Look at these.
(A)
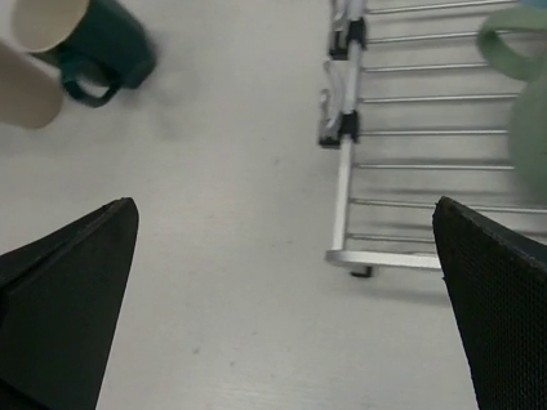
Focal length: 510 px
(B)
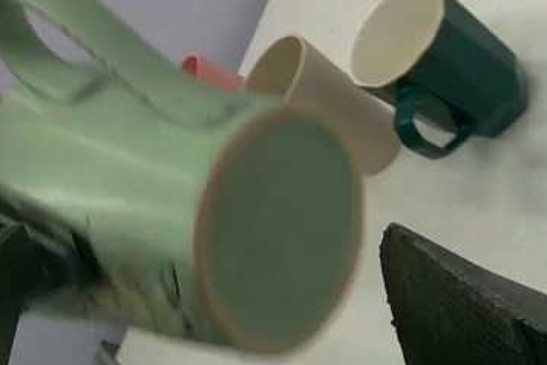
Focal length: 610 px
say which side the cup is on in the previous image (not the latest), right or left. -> left
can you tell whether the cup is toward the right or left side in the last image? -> right
